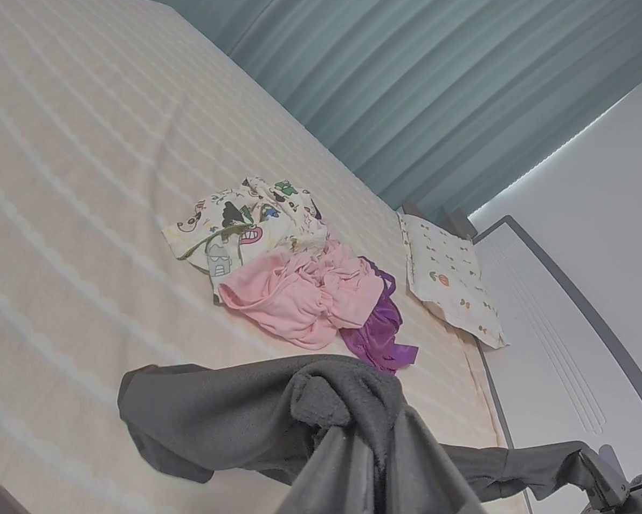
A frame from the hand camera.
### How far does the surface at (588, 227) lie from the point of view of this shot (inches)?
It's about 32.3 inches away.

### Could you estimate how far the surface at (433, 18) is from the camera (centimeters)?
110.3 centimeters, roughly.

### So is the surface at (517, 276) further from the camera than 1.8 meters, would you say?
no

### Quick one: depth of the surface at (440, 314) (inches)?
Maybe 33.4 inches.

